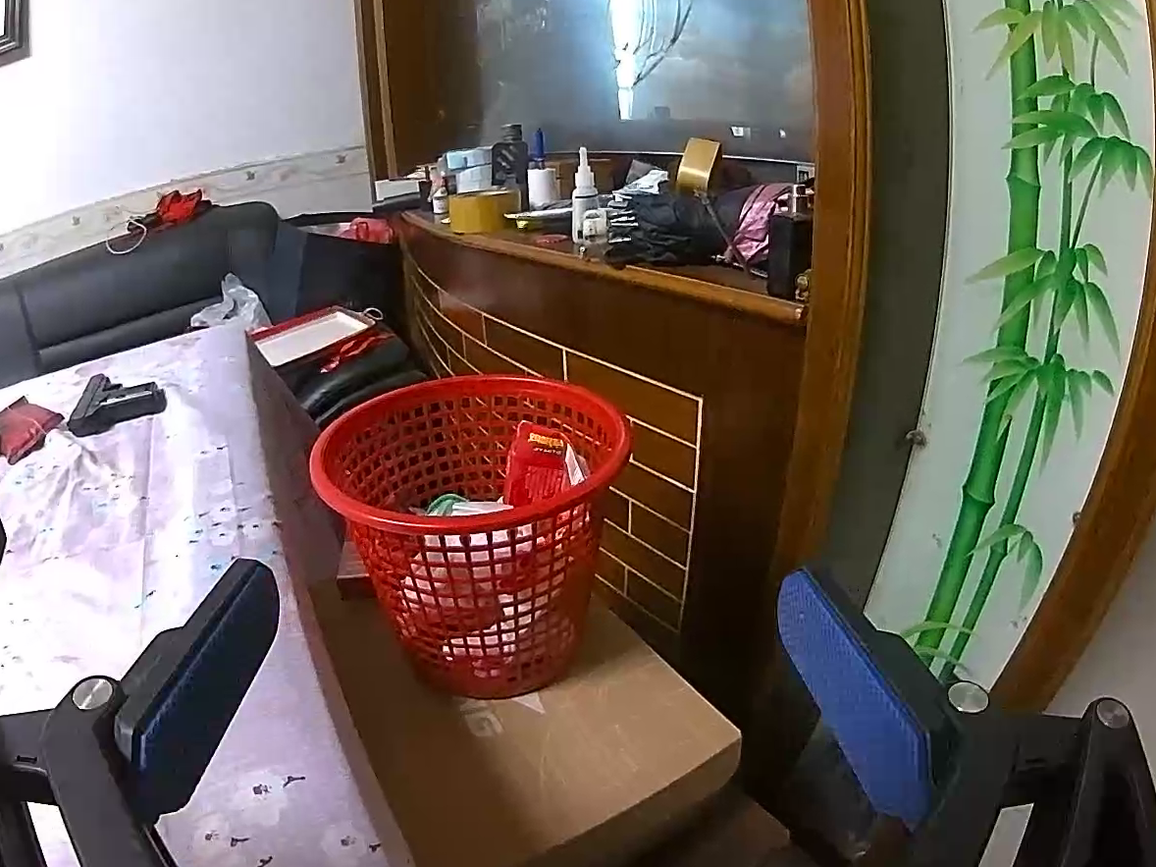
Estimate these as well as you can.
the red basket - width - 18 cm.
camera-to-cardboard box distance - 34 cm.
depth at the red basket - 30 cm.
